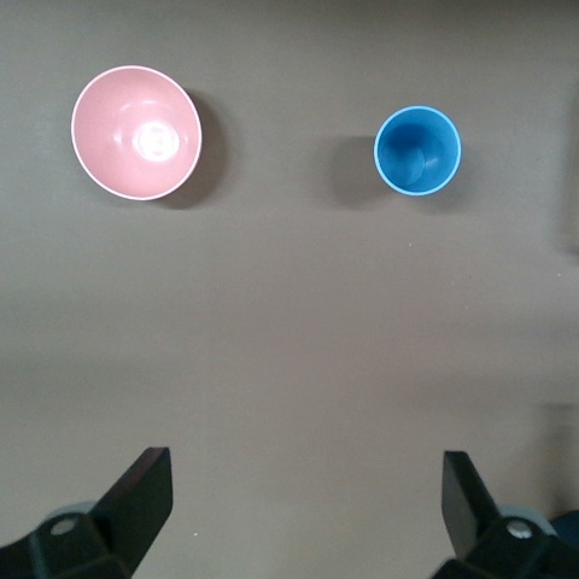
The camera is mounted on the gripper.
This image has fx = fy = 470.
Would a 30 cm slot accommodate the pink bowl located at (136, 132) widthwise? yes
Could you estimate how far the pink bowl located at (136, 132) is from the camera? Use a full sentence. The photo places the pink bowl located at (136, 132) at a depth of 52.5 cm.
